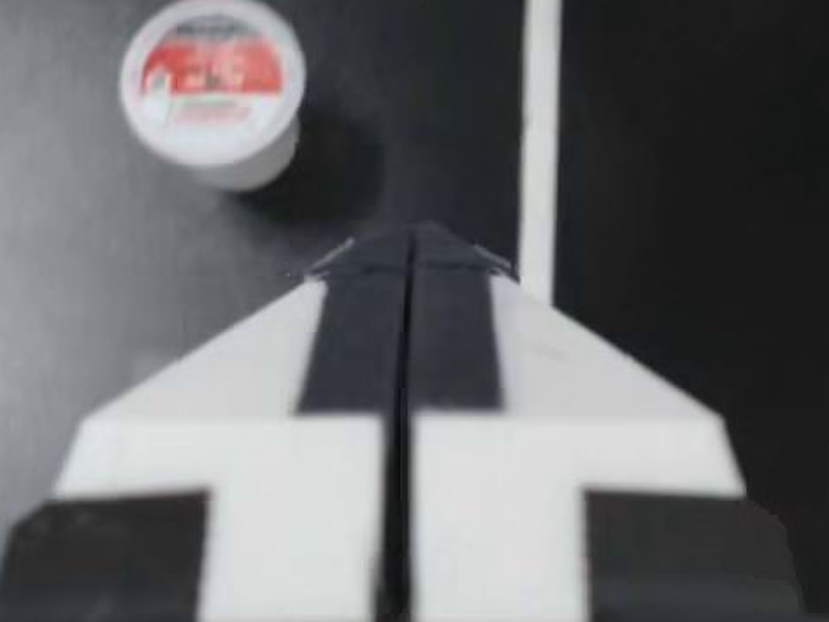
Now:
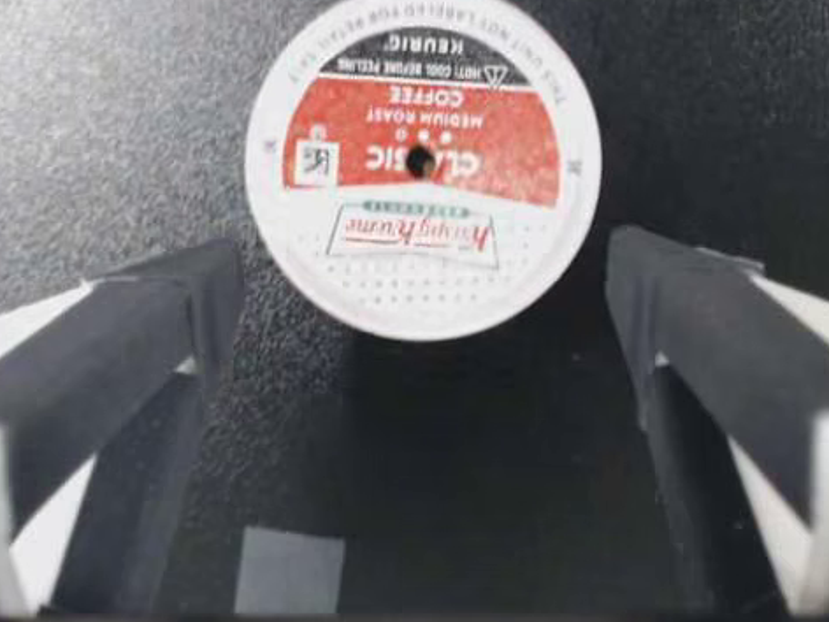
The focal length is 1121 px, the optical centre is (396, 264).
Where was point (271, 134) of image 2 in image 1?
[132, 76]
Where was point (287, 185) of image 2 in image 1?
[143, 98]
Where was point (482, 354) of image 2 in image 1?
[275, 237]
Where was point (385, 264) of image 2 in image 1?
[195, 132]
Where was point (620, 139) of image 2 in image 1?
[345, 111]
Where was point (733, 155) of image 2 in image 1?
[409, 114]
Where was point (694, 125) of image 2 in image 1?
[386, 100]
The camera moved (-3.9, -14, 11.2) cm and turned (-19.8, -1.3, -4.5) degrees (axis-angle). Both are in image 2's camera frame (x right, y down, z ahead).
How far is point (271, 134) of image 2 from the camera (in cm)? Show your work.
In image 1: (132, 76)
Lens distortion: small
Without the rotation = (132, 76) rotated by (19.8, 1.3, 4.5) degrees = (160, -386)
Parallax in y = -386 - 134 = -520 px
Pixels from centre = -386 - 264 = -650 px
Depth = (focal length * move down - pixels from centre * move ahead) / parallax = (1121 * (-14) - (-650) * 11.2) / (-520) = (-15694 - (-7280)) / (-520) = -8414 / (-520) = 16.2 cm
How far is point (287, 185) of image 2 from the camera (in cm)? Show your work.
In image 1: (143, 98)
Lens distortion: small
Without the rotation = (143, 98) rotated by (19.8, 1.3, 4.5) degrees = (172, -357)
Parallax in y = -357 - 185 = -542 px
Pixels from centre = -357 - 264 = -621 px
Depth = (focal length * move down - pixels from centre * move ahead) / parallax = (1121 * (-14) - (-621) * 11.2) / (-542) = (-15694 - (-6955.2)) / (-542) = -8738.8 / (-542) = 16.1 cm
